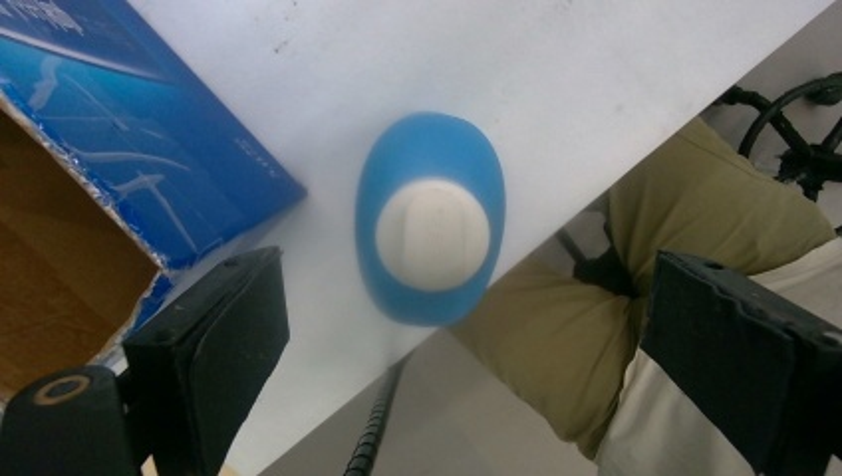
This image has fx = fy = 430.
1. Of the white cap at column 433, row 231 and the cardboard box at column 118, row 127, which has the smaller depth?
white cap
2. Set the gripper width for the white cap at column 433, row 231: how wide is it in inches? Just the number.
1.3
